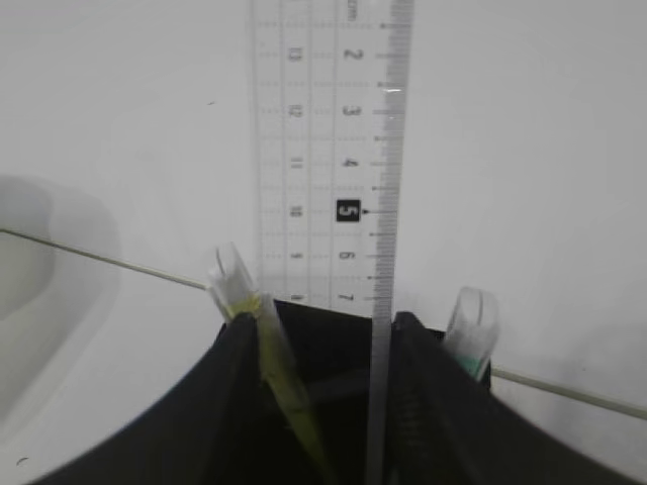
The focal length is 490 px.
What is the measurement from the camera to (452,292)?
265mm

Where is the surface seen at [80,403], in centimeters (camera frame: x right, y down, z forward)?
(-11.7, 8.6, 23.9)

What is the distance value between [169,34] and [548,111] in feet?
1.215

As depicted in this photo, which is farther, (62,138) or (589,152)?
(62,138)

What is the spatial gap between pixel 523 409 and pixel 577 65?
30.5 centimetres

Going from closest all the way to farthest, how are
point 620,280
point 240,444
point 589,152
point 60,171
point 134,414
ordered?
point 240,444 → point 134,414 → point 620,280 → point 589,152 → point 60,171

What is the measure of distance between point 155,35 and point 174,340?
0.369 metres

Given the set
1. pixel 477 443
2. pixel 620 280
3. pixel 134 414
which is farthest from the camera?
pixel 620 280

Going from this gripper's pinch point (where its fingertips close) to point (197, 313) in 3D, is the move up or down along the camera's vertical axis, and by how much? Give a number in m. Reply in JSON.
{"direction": "down", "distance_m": 0.023}

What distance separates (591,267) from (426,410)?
8.92 inches

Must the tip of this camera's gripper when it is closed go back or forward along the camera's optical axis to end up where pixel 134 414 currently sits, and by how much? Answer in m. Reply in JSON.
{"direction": "forward", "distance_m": 0.112}

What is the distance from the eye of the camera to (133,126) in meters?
0.400

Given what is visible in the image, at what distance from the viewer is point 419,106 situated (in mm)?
387

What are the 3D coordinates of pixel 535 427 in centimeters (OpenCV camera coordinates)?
(3.0, 3.0, 7.3)

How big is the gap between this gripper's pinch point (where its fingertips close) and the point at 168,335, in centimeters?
16.5

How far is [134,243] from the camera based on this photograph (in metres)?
0.311

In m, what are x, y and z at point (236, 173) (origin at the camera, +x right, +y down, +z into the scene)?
(-0.063, -0.035, 0.349)

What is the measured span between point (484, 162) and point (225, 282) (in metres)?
0.254

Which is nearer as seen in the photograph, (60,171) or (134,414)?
(134,414)

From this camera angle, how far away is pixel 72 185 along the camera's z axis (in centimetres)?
35.5

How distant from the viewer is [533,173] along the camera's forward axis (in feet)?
1.059

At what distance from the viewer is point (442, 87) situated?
0.401 m

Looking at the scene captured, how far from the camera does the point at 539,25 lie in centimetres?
45.7

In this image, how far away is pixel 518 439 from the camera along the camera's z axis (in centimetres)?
6.9

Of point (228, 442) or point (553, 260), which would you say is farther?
point (553, 260)

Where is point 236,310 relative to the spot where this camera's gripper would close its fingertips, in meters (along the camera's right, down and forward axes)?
(-0.022, -0.003, 0.009)
